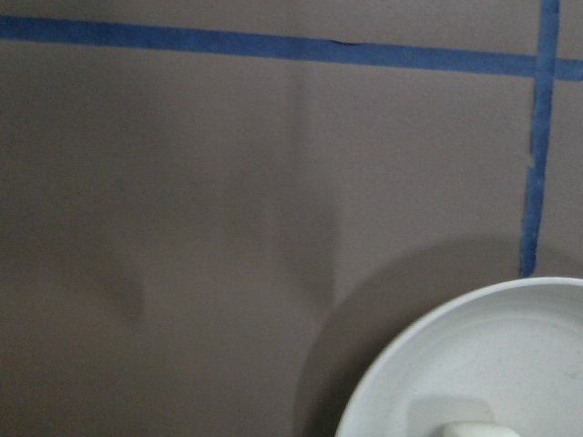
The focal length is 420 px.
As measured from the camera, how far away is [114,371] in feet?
0.669

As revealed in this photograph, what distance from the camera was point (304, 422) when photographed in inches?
8.40

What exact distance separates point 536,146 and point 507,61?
43mm

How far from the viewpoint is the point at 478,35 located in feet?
0.652

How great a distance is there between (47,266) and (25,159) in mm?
50

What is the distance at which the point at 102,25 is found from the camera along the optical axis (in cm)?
18.7

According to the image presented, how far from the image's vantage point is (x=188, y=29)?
0.620ft

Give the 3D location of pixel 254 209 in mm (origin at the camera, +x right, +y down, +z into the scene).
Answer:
(-18, -5, 200)

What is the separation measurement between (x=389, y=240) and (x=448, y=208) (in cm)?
3.3

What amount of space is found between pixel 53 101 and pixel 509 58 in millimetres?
212

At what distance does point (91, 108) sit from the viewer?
0.625 feet

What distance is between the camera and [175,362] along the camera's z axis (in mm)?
206

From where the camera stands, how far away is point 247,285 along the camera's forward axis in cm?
20.4

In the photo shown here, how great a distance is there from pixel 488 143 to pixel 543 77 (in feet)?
0.133

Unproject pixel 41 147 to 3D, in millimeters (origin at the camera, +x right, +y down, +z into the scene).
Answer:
(-113, -33, 191)

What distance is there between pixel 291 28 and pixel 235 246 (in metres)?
0.103

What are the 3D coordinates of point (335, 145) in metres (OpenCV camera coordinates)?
(0.021, -0.036, 0.200)

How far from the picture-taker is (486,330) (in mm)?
211
